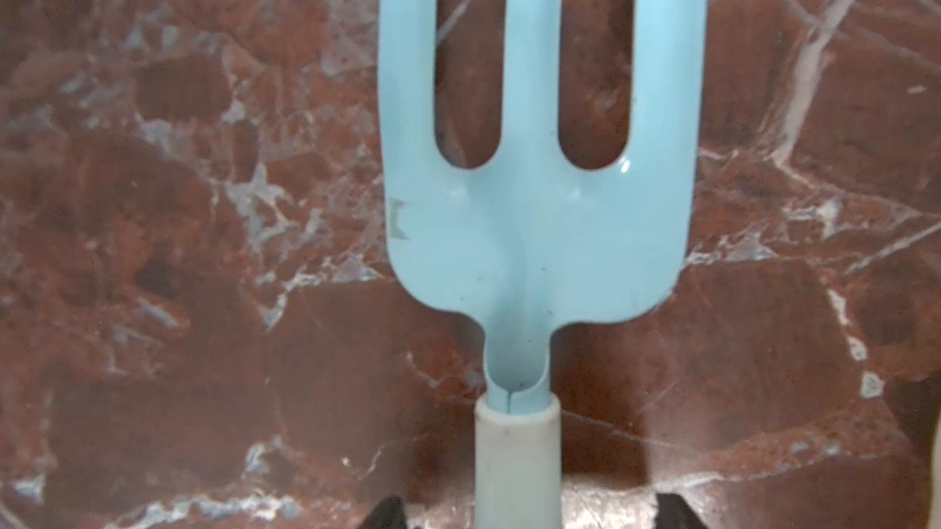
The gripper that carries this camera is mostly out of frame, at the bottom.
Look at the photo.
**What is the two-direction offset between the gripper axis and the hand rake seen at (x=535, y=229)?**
Move the gripper 0.1 cm right and 5.8 cm up.

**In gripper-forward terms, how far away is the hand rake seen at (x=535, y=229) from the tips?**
1.7 cm in the pointing direction.

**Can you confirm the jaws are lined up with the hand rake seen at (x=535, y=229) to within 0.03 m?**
No.

